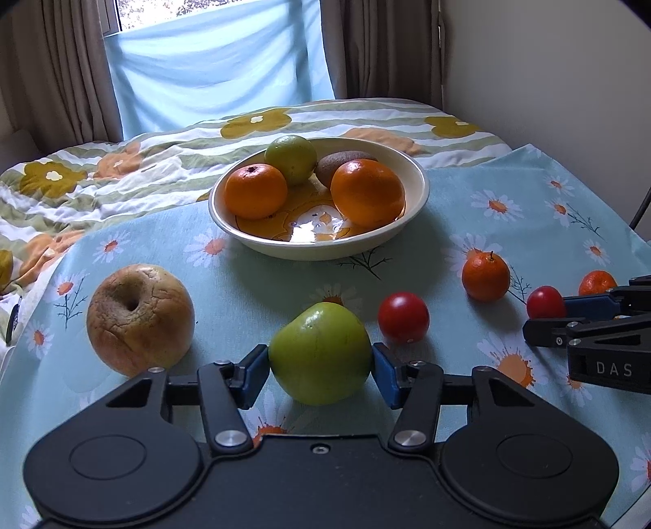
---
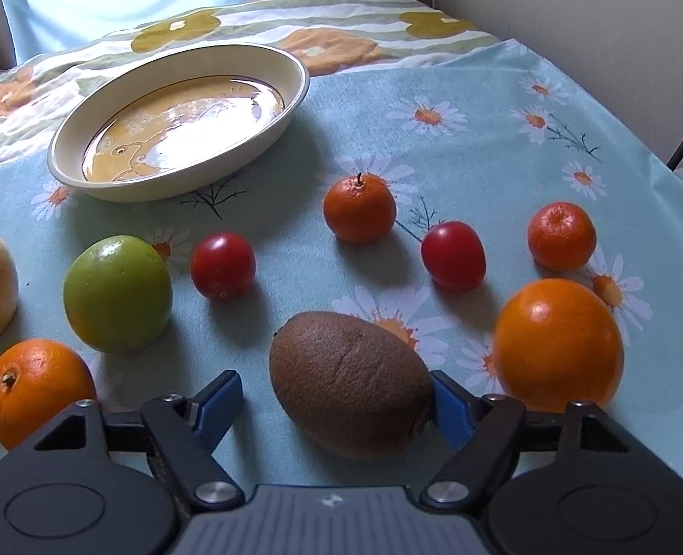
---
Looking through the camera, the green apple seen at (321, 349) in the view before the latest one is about 13 centimetres away.
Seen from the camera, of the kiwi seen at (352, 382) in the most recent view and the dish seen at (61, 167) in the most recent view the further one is the dish.
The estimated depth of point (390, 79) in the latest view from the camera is 32 centimetres.
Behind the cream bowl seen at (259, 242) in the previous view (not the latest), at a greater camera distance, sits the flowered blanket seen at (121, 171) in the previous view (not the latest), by 71 centimetres.
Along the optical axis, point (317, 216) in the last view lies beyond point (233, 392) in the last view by 9 centimetres.
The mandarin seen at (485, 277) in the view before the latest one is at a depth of 19 centimetres.
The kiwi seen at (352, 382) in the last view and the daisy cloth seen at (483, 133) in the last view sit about 23 centimetres from each other.
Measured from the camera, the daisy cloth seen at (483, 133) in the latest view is 27 centimetres away.
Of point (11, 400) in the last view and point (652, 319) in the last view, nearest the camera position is point (11, 400) in the last view.
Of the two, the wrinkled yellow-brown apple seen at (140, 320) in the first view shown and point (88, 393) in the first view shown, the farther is point (88, 393) in the first view shown.
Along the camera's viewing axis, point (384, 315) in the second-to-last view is 18 centimetres out.
